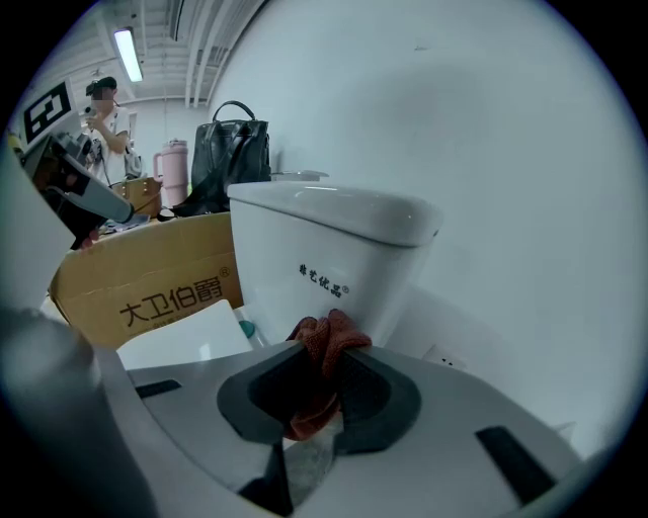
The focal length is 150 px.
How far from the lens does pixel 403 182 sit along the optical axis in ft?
0.763

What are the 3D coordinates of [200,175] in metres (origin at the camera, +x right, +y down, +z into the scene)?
(-0.375, -0.258, 0.356)

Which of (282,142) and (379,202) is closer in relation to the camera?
(379,202)

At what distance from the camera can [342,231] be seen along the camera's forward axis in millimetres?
101

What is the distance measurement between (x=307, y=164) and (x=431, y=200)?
33.8cm

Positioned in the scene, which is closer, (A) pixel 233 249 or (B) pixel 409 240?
(B) pixel 409 240

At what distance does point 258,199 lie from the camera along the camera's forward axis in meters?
0.150

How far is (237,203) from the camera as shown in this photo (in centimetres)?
22.3

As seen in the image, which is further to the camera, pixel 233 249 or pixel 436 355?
pixel 233 249

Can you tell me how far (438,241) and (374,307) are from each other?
19.8cm

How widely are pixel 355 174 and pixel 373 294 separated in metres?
0.284

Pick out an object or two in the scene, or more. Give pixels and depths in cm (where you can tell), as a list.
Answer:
- crumpled red cloth (324, 339): 9.6 cm
- brown cardboard box (153, 288)
- pale wall (486, 153)

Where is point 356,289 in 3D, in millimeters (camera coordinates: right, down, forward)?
(23, 21, 103)

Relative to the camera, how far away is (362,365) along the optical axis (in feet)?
0.218

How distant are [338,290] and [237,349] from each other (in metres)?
0.276

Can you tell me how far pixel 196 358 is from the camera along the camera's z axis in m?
0.217

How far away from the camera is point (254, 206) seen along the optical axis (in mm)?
165

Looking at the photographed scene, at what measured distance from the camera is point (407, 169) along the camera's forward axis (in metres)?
0.221
